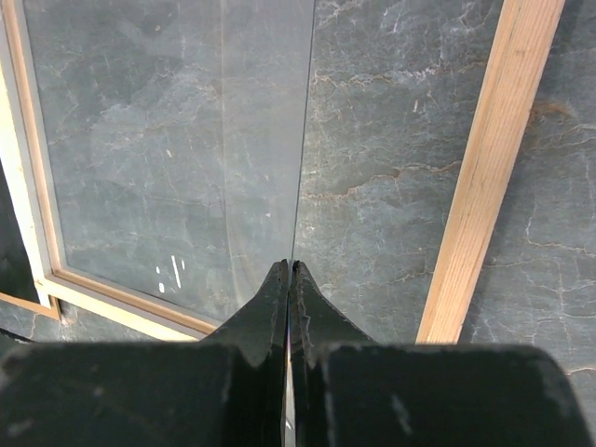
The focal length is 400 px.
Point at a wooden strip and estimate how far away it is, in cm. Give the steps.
Location: (530, 30)
Opposite edges: (463, 162), (509, 177)
Size in pixels = sqrt((509 - 463)^2 + (177 - 162)^2) = 48 px
Physical size: about 2.0 cm
Distance from the camera = focal length * physical size / size in pixels = 400 * 2.0 / 48 = 16.7 cm
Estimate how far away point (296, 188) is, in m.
0.237
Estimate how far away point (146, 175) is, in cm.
28.0
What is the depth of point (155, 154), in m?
0.270
